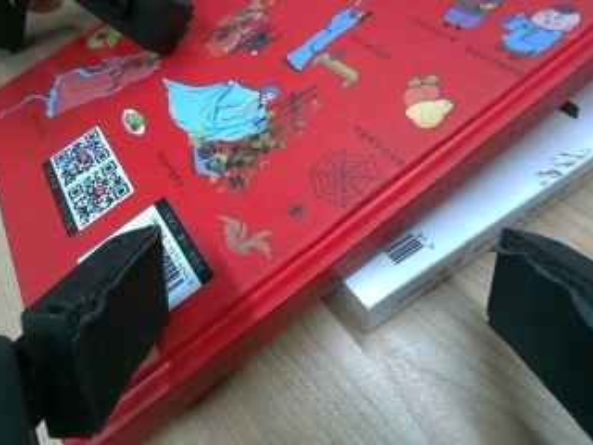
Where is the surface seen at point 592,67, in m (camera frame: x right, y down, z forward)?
(0.084, -0.044, 0.114)

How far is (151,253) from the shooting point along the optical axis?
0.079m

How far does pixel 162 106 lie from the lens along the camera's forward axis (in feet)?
0.466

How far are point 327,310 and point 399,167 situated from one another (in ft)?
0.149

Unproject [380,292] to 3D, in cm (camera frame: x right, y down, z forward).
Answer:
(2.2, 1.8, 10.3)

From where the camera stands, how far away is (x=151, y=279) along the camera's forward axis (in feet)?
0.258

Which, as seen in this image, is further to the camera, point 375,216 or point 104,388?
point 375,216

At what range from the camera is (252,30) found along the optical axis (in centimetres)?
15.2

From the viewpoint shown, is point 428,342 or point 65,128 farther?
point 65,128

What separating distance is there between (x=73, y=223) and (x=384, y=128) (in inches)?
3.60

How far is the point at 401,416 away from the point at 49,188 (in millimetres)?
131

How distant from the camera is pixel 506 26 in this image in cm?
12.2

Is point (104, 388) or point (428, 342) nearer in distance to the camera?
point (104, 388)

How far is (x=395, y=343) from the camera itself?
110 millimetres

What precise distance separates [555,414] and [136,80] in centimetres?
17.0

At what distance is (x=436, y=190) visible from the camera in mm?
105

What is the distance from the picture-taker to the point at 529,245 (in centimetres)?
7.6

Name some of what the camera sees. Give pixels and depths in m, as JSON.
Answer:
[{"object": "thinner white book", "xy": [514, 184], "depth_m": 0.116}]
